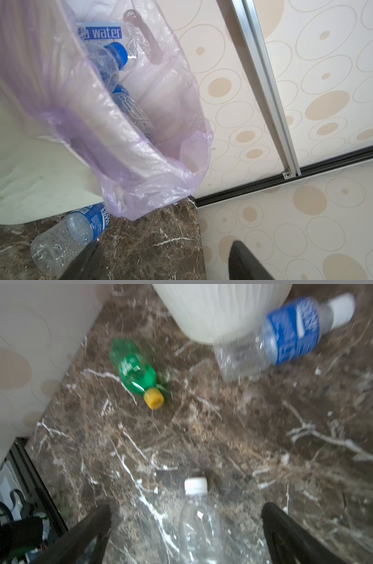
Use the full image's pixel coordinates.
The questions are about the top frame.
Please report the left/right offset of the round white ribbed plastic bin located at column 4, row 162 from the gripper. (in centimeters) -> left: 14.1 cm
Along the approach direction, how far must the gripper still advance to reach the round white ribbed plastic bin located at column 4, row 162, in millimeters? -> 92 mm
